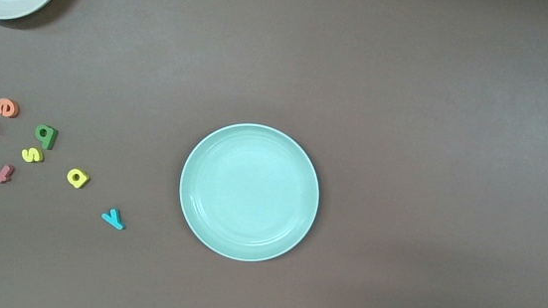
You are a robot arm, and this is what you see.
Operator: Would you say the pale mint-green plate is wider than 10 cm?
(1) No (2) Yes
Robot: (2) Yes
